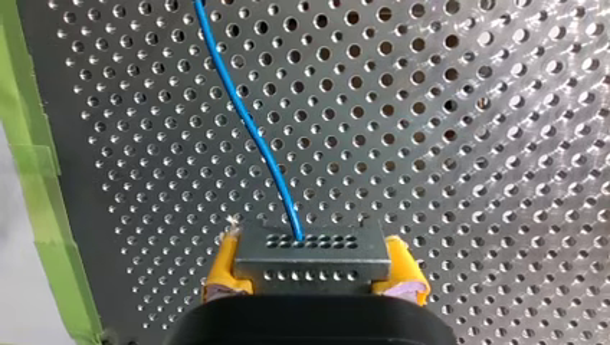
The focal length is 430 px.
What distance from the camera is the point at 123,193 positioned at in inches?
14.11

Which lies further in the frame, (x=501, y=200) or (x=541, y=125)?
(x=501, y=200)

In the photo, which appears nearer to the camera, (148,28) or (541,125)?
(541,125)

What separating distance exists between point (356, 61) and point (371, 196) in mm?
97

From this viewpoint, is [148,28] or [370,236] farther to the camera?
[148,28]

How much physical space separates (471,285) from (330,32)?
0.696 ft

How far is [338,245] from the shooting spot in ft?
0.380

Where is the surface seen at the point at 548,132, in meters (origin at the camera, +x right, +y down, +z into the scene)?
(0.157, -0.034, 0.283)

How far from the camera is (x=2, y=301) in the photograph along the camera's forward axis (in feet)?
1.448

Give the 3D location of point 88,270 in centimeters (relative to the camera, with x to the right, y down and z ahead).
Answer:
(-20.0, 7.9, 39.8)

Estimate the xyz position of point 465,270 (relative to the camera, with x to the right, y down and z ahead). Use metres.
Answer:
(0.119, 0.065, 0.326)

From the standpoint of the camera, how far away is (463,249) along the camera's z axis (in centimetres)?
32.0

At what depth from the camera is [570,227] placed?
0.299 metres

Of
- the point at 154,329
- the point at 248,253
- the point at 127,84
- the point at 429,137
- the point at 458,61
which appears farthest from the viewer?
the point at 154,329

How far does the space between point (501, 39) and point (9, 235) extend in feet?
1.437

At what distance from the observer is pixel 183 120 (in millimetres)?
323

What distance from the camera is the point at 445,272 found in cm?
33.0

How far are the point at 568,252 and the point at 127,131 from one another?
1.103 ft

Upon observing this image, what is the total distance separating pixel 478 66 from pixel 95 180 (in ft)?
0.994

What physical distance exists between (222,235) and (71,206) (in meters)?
0.136

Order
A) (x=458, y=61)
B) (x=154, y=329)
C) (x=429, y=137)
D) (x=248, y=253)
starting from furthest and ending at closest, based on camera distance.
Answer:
(x=154, y=329)
(x=429, y=137)
(x=458, y=61)
(x=248, y=253)

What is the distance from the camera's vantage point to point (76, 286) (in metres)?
0.409

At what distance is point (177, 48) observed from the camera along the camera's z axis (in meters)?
0.304
